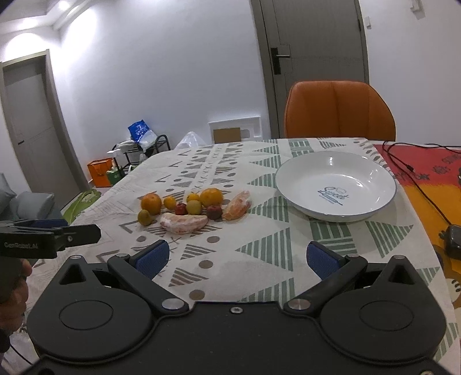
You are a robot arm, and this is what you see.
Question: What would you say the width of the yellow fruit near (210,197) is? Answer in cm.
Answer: Edge to edge, the yellow fruit near (210,197) spans 3.8 centimetres.

